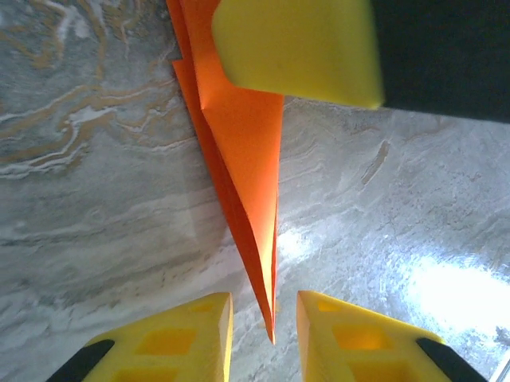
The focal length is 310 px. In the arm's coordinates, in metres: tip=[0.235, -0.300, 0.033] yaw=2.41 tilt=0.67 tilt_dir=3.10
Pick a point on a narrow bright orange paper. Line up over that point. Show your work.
Narrow bright orange paper: at (236, 119)
Where the gripper would land: (244, 296)
Error right in the picture ≈ -0.003 m
Error up in the picture ≈ 0.058 m
Picture right, in the arm's axes = (cos(yaw), sin(yaw)) = (cos(2.41), sin(2.41)) = (-0.744, 0.668)
Picture up, in the arm's axes = (-sin(yaw), cos(yaw)) = (-0.668, -0.744)
Move = error right · picture right + error up · picture up = -0.003 · (-0.744, 0.668) + 0.058 · (-0.668, -0.744) = (-0.037, -0.045) m
Target = tip + move = (0.235, -0.300) + (-0.037, -0.045) = (0.198, -0.345) m
Length of the move = √((-0.037)² + (-0.045)²) = 0.058 m
Already lined up (within 0.02 m)? 0.058 ≥ 0.02, so no
